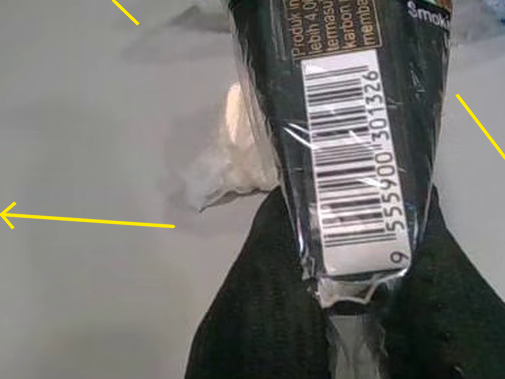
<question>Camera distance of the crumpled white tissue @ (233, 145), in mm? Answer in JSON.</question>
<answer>{"estimate_mm": 205}</answer>
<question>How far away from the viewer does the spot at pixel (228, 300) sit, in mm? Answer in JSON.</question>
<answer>{"estimate_mm": 68}</answer>
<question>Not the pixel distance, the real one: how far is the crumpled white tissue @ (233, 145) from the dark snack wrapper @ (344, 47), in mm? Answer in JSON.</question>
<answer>{"estimate_mm": 134}</answer>
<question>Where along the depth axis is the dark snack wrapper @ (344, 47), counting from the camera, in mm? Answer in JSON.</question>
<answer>{"estimate_mm": 73}</answer>
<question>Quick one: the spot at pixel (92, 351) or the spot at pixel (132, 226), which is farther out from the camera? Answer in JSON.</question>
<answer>{"estimate": "spot at pixel (132, 226)"}</answer>
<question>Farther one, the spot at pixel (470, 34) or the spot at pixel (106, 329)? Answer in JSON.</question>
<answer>{"estimate": "spot at pixel (470, 34)"}</answer>
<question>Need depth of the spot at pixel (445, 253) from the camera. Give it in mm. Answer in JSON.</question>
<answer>{"estimate_mm": 65}</answer>
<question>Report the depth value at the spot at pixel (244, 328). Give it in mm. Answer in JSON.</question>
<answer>{"estimate_mm": 63}</answer>
